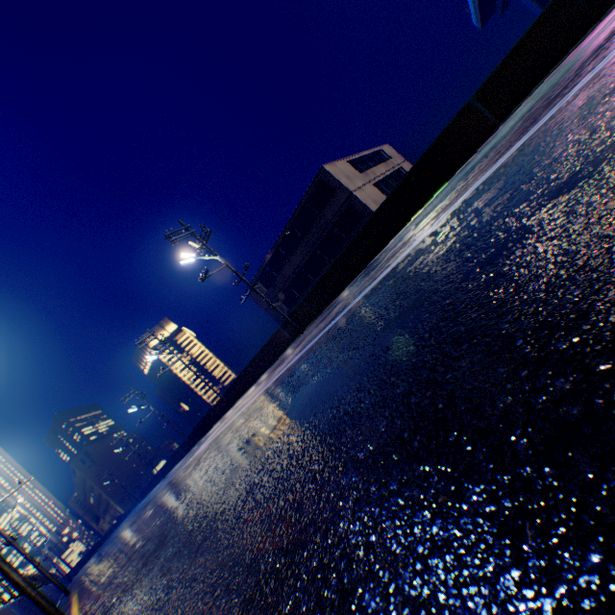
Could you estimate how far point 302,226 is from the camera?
27391 millimetres

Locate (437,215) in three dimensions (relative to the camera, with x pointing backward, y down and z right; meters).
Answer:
(-5.71, -1.71, 2.42)

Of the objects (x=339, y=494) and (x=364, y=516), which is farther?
(x=339, y=494)

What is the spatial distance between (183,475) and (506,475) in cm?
1285

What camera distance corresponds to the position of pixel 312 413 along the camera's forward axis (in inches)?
98.3

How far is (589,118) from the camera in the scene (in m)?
2.26

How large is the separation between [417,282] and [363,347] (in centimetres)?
81

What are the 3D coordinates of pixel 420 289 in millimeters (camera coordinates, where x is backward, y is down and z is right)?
(-2617, -151, 961)

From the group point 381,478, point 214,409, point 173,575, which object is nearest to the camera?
point 381,478

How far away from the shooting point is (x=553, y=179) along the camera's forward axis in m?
1.91

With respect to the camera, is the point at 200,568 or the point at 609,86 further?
the point at 609,86

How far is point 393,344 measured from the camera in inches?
82.6

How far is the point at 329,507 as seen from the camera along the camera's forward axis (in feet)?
3.98

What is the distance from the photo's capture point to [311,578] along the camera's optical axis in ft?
3.23

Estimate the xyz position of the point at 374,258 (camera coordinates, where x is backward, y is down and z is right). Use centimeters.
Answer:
(-1389, -224, 302)

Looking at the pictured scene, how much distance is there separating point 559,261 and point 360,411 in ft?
3.69

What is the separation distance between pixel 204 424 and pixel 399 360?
3331 cm

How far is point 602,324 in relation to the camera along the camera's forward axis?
0.79 m

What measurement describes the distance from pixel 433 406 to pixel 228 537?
1664 millimetres

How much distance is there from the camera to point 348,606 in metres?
0.78

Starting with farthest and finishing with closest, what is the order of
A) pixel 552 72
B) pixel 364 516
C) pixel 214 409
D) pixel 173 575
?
pixel 214 409, pixel 552 72, pixel 173 575, pixel 364 516

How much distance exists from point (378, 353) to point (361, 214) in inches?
937

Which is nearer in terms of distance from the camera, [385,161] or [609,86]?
[609,86]
